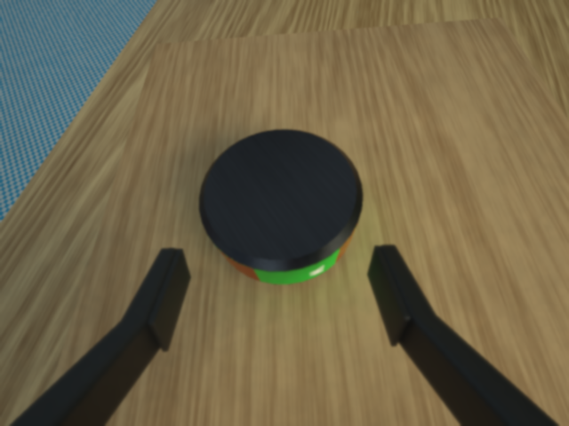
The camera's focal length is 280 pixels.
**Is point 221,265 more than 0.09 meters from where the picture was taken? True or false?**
true

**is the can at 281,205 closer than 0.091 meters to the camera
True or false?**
false

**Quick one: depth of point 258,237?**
It's roughly 0.129 meters from the lens.

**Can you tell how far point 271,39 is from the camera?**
0.255 meters or so.

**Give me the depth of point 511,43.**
It's 0.232 meters away.

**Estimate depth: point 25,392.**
Looks like 0.138 meters.

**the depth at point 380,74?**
It's 0.225 meters away.

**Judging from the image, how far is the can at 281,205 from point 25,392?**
0.157 meters

